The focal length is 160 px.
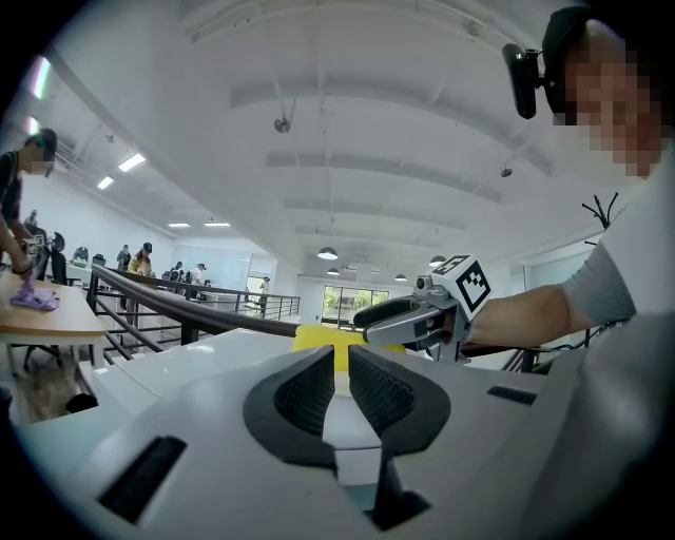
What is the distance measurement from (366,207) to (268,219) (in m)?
2.605

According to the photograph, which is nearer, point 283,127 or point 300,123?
point 283,127

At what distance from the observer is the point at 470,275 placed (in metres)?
0.168

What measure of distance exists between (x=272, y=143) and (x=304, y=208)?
1933 mm

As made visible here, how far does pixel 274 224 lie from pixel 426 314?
14.811 ft

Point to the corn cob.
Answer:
[313, 339]

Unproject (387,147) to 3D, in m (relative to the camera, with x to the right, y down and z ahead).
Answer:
(0.885, -2.204, 2.426)

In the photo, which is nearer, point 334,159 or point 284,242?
point 334,159

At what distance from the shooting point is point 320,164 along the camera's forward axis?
286.8 centimetres

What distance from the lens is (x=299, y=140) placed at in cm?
240.9

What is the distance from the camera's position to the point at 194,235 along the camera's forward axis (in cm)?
479.2

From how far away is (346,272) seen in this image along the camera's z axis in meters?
6.468

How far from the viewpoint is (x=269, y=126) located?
6.661 feet

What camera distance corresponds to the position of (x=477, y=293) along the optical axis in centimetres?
16.5

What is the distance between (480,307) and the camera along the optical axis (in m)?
0.163

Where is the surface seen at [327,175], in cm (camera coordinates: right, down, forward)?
(-25.2, -204.5, 322.6)

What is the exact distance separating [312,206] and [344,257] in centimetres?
289.3

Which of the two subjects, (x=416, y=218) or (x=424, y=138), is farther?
(x=416, y=218)
